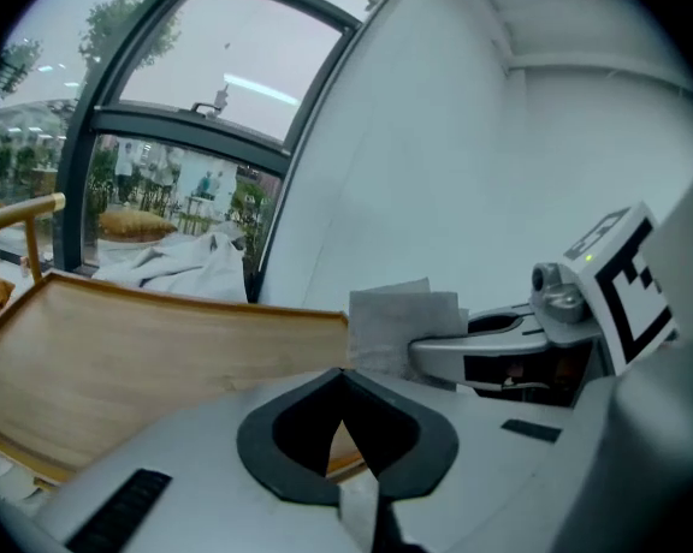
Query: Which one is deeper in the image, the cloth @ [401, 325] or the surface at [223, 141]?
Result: surface at [223, 141]
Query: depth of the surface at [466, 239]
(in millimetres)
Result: 298
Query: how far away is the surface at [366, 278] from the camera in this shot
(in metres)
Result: 0.420
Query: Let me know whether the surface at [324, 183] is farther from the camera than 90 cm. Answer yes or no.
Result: no
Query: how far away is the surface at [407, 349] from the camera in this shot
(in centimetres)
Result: 14.5
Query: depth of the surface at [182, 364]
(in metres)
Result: 0.154
